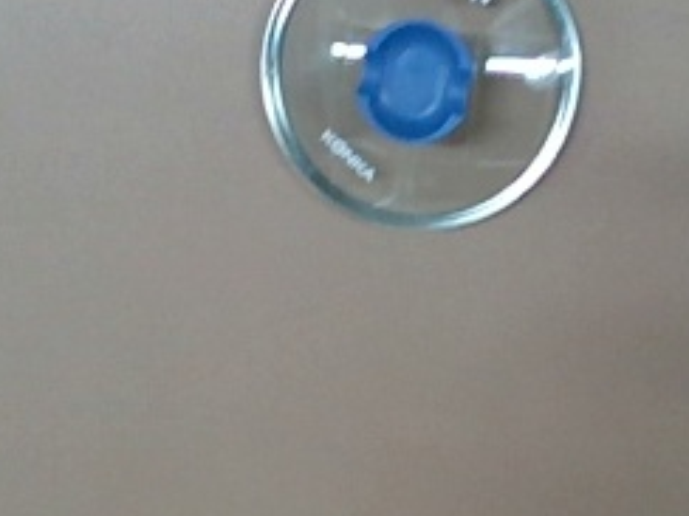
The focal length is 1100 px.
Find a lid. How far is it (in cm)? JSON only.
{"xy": [422, 54], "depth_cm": 54.5}
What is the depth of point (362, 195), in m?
0.615
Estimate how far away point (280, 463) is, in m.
0.652
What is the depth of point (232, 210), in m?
0.619
